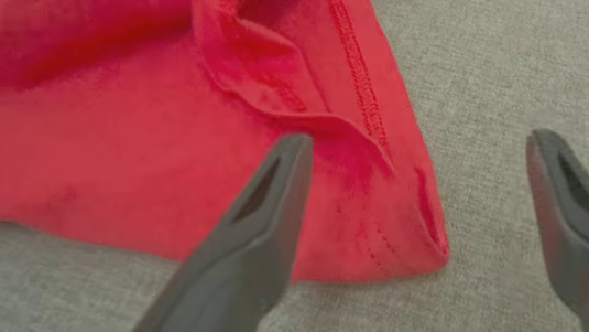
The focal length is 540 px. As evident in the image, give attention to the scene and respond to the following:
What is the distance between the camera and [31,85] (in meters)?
0.20

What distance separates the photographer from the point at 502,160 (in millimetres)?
171

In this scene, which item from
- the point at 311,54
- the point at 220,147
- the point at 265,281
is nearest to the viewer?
the point at 265,281

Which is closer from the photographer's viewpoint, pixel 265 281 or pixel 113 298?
pixel 265 281

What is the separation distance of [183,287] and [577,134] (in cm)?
14.9

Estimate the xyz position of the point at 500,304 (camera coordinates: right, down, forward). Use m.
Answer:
(0.056, 0.039, 0.143)

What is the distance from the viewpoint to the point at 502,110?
0.605ft

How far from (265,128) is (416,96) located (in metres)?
0.06

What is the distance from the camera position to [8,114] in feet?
0.65

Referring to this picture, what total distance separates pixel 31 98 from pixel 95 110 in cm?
2.2

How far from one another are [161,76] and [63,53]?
3.1 cm

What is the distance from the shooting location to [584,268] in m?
0.07

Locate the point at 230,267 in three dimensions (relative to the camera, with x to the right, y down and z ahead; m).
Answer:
(-0.009, 0.015, 0.085)

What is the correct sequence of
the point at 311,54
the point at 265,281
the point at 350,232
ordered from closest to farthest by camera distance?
the point at 265,281, the point at 350,232, the point at 311,54

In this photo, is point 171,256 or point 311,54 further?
point 311,54

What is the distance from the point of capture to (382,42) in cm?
20.8

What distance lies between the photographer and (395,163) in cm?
17.0

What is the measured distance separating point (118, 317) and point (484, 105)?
0.431ft

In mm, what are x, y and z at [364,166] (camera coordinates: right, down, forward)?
(22, 0, 168)

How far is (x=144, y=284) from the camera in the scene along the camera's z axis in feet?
0.53

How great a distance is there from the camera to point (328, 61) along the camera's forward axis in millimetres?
205

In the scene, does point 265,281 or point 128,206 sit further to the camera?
point 128,206

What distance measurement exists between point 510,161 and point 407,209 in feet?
0.14
